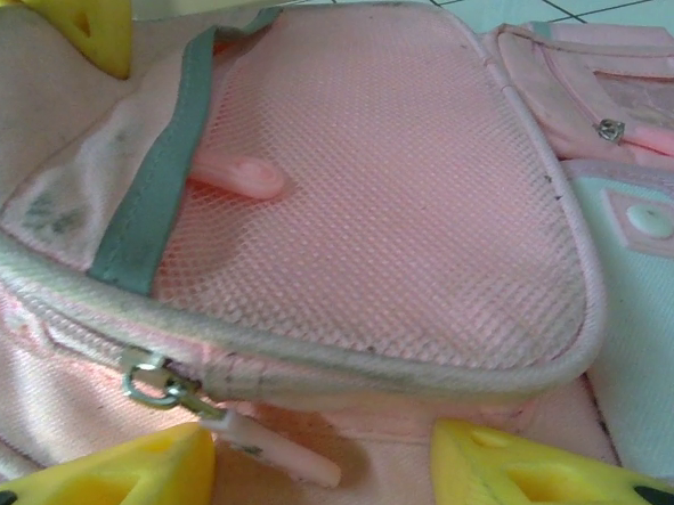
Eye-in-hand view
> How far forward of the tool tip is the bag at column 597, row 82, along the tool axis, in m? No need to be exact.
0.17 m
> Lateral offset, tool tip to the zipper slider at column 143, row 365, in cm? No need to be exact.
Left by 3 cm
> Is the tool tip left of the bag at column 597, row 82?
Yes
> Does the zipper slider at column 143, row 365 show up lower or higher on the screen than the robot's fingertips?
Higher
